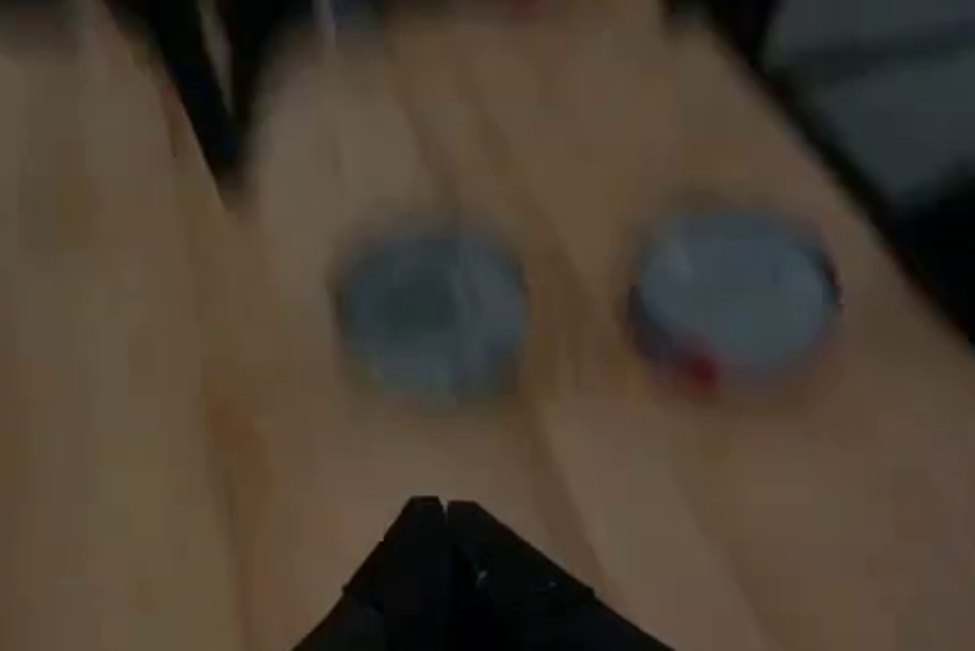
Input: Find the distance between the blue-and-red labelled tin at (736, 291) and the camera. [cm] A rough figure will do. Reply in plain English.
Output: 31 cm.
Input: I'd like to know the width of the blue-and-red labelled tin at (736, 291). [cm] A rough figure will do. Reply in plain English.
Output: Probably around 9 cm.
